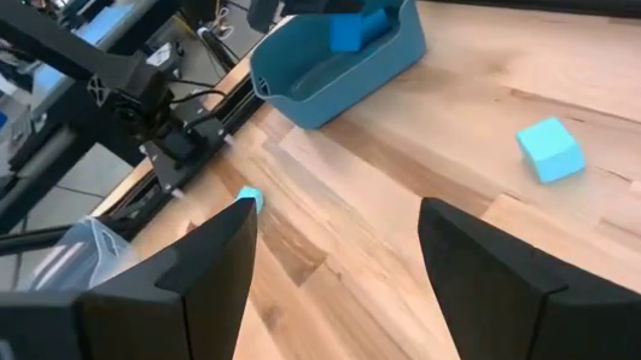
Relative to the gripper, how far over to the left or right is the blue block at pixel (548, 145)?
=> 159 mm to the right
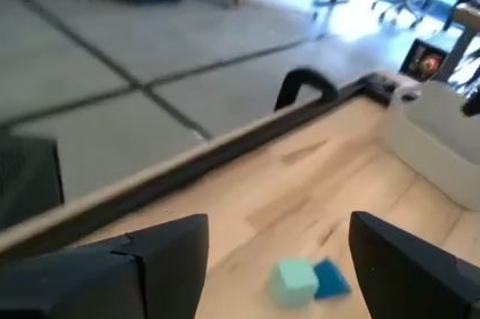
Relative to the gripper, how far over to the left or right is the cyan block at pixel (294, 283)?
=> 32 mm to the right
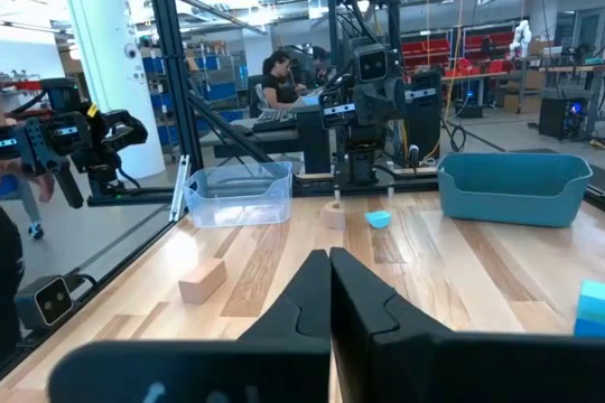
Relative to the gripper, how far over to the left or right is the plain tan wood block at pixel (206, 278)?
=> 111 mm to the left
